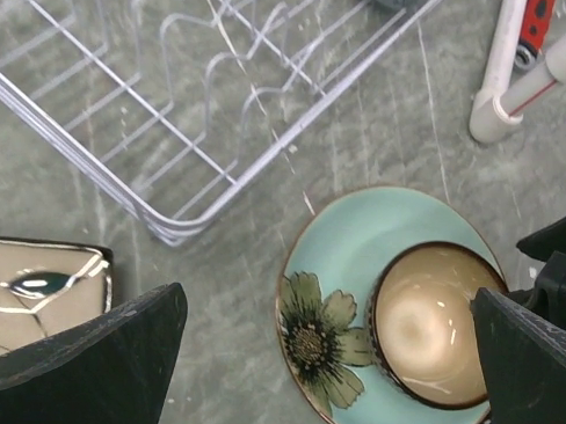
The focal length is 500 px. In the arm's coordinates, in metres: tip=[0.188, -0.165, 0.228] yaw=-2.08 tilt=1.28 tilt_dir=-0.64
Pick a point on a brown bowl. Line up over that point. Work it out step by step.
Brown bowl: at (420, 316)
Where the gripper would land: (219, 370)
Error right in the picture ≈ 0.143 m
Error up in the picture ≈ 0.044 m
Picture right, in the arm's axes = (cos(yaw), sin(yaw)) = (cos(-2.08), sin(-2.08)) = (-0.487, -0.873)
Picture up, in the arm's axes = (-sin(yaw), cos(yaw)) = (0.873, -0.487)
Move = error right × picture right + error up × picture up = 0.143 × (-0.487, -0.873) + 0.044 × (0.873, -0.487) = (-0.031, -0.146) m
Goal = tip + move = (0.188, -0.165) + (-0.031, -0.146) = (0.157, -0.311) m
Distance to move = √((-0.031)² + (-0.146)²) = 0.149 m
Lined up to begin with (within 0.02 m)? 0.149 ≥ 0.02, so no
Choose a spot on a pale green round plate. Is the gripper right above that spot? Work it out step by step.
Pale green round plate: at (379, 220)
Where the gripper would land: (219, 370)
Error right in the picture ≈ 0.112 m
Error up in the picture ≈ 0.120 m
Picture right, in the arm's axes = (cos(yaw), sin(yaw)) = (cos(-2.08), sin(-2.08)) = (-0.487, -0.873)
Picture up, in the arm's axes = (-sin(yaw), cos(yaw)) = (0.873, -0.487)
Move = error right × picture right + error up × picture up = 0.112 × (-0.487, -0.873) + 0.120 × (0.873, -0.487) = (0.050, -0.156) m
Goal = tip + move = (0.188, -0.165) + (0.050, -0.156) = (0.238, -0.321) m
Distance to move = √(0.050² + (-0.156)²) = 0.164 m
Lined up (within 0.02 m)? 0.164 ≥ 0.02, so no
